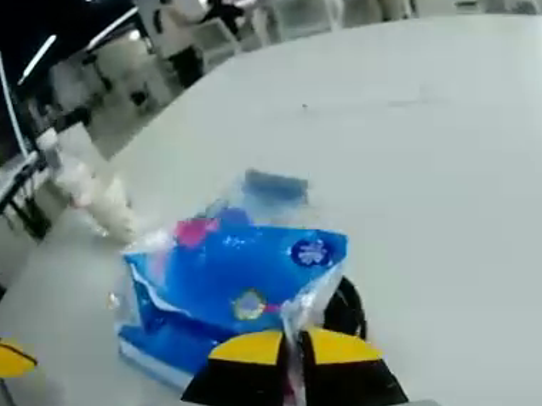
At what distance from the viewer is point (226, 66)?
99.6 centimetres

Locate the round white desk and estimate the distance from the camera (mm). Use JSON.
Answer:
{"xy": [502, 185], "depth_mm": 216}

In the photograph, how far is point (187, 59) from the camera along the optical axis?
283.2 centimetres

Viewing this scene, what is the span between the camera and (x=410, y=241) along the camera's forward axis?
0.222m

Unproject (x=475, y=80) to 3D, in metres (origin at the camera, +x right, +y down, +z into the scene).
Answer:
(0.313, -0.185, 0.358)

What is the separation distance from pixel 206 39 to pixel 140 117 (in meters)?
1.729

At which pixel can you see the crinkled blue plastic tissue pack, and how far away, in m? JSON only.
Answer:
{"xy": [224, 289], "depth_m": 0.141}

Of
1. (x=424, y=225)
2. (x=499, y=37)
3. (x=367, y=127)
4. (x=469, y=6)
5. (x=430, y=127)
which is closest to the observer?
(x=424, y=225)

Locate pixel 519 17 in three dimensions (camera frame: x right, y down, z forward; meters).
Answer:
(0.724, -0.535, 0.527)

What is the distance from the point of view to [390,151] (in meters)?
0.314

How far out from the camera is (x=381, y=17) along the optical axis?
2.221m

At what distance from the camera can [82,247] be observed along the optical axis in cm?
41.7

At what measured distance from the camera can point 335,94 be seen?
18.68 inches

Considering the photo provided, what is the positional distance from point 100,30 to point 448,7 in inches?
182.98

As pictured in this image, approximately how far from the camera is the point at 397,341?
6.68 inches

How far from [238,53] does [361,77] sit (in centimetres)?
250.7

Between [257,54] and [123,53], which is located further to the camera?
[123,53]

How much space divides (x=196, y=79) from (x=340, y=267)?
10.698 ft

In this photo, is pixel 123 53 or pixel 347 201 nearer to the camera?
pixel 347 201
